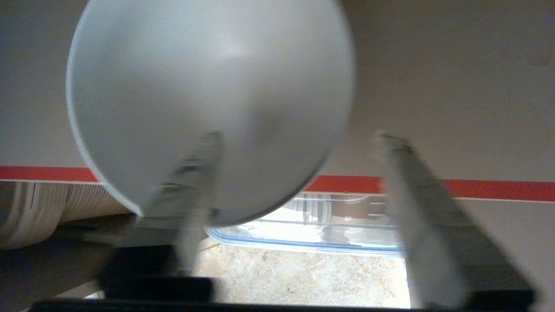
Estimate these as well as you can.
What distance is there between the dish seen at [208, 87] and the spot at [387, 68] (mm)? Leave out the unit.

106

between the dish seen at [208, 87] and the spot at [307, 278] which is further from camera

spot at [307, 278]

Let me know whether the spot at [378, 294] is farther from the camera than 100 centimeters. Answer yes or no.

No.

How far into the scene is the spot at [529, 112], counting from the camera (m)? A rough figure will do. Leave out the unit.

0.15

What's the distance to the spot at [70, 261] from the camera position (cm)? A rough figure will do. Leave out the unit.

34

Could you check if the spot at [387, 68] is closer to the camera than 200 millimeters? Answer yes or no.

Yes.

